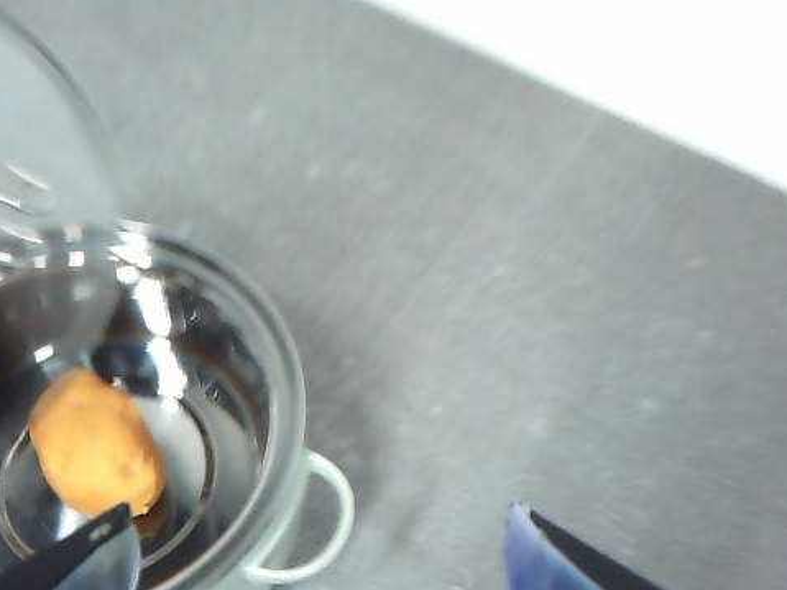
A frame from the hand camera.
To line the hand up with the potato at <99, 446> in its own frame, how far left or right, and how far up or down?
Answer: Left 12.0 cm, then down 10.6 cm
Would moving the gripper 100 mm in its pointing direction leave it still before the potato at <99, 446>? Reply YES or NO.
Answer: YES
